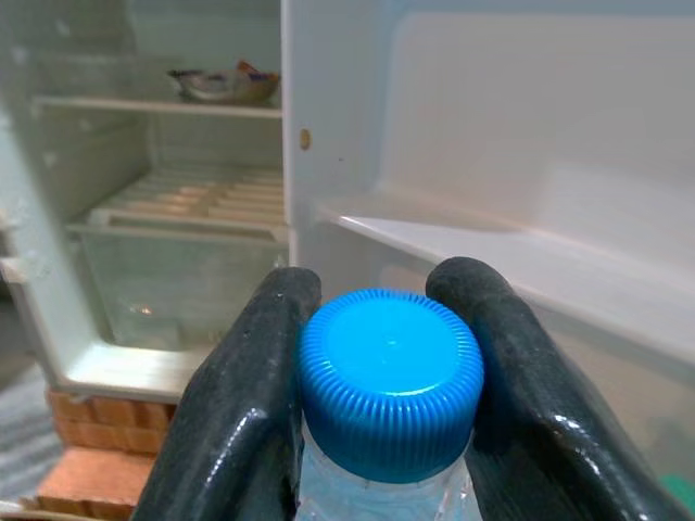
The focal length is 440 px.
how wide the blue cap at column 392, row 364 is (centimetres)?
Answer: 2.6 centimetres
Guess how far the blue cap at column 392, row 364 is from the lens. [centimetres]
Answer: 6.6 centimetres
